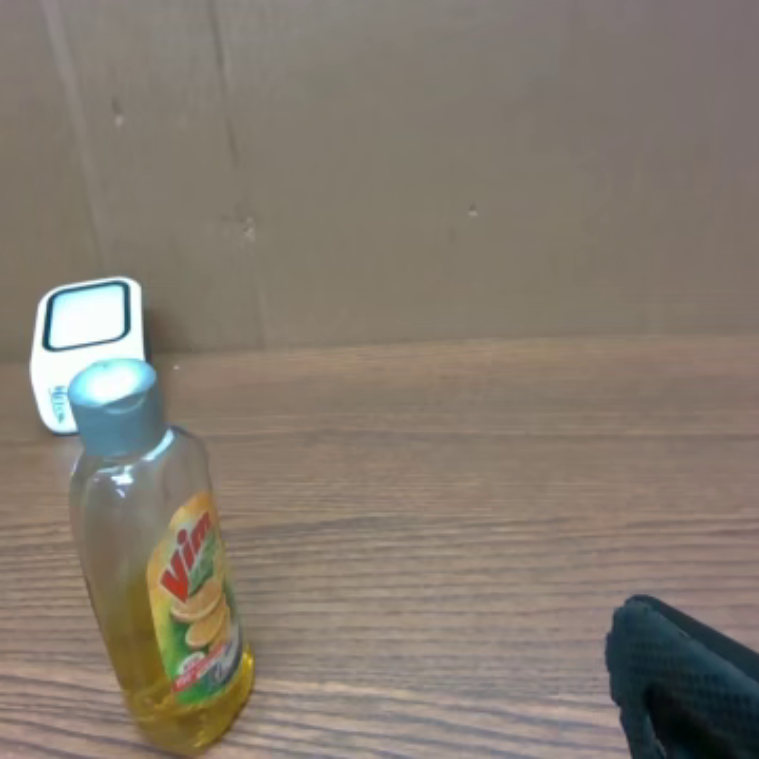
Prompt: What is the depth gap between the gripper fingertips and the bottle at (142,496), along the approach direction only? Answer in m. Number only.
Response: 0.129

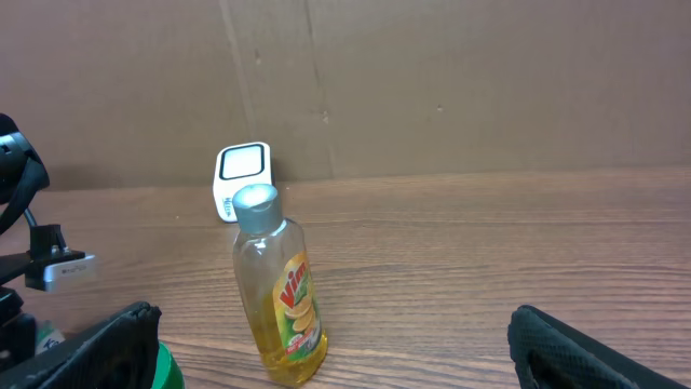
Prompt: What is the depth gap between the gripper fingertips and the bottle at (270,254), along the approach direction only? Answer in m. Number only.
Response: 0.129

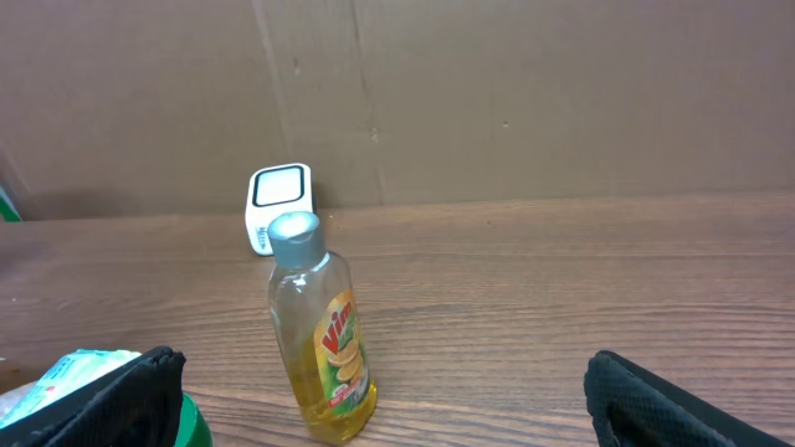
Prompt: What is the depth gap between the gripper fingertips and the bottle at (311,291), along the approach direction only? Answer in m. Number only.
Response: 0.129

